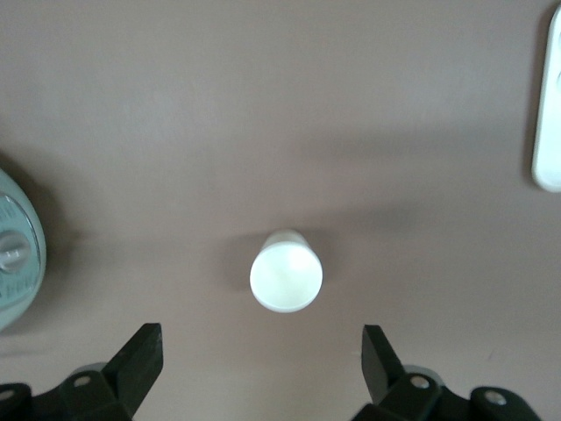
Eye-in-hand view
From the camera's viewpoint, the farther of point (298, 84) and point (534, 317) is point (534, 317).
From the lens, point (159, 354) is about fifteen centimetres away.
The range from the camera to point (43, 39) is thirty-seven centimetres.
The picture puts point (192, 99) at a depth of thirty-nine centimetres.
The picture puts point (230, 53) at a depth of thirty-eight centimetres.
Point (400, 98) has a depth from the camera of forty centimetres.
